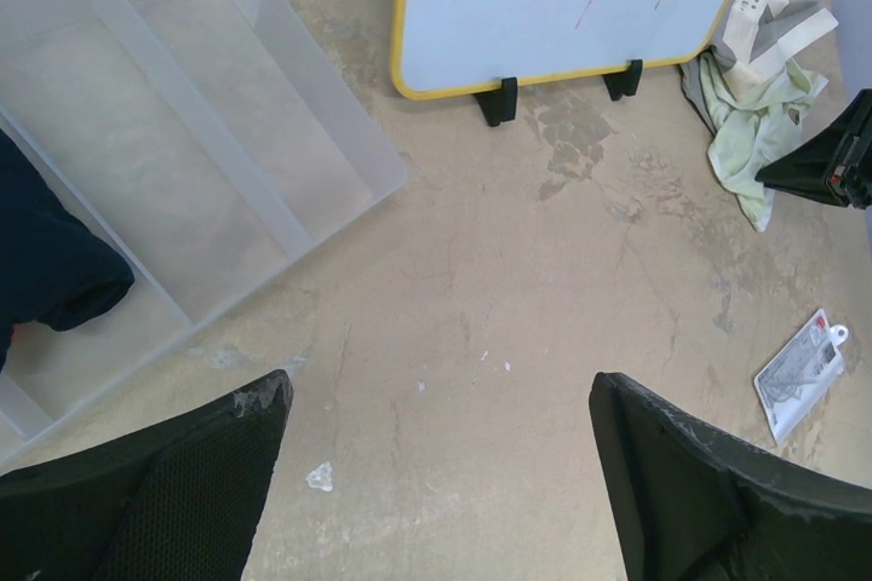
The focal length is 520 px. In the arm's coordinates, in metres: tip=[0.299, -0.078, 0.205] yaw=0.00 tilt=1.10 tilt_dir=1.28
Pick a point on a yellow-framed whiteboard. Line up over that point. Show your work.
Yellow-framed whiteboard: pixel (469, 42)
Going straight down, the gripper lands at: (306, 390)
Gap right in the picture ≈ 0.078 m
Gap up in the picture ≈ 0.226 m
Picture right, in the arm's axes = (cos(yaw), sin(yaw)) = (cos(0.00), sin(0.00)) = (1.000, 0.000)
Picture up, in the arm's axes = (-sin(yaw), cos(yaw)) = (0.000, 1.000)
Move = gap right · picture right + gap up · picture up = 0.078 · (1.000, 0.000) + 0.226 · (0.000, 1.000) = (0.078, 0.226) m
Goal = tip + move = (0.299, -0.078) + (0.078, 0.226) = (0.377, 0.148) m
Distance to move = √(0.078² + 0.226²) = 0.239 m
Lined up already (within 0.02 m)? 0.239 ≥ 0.02, so no
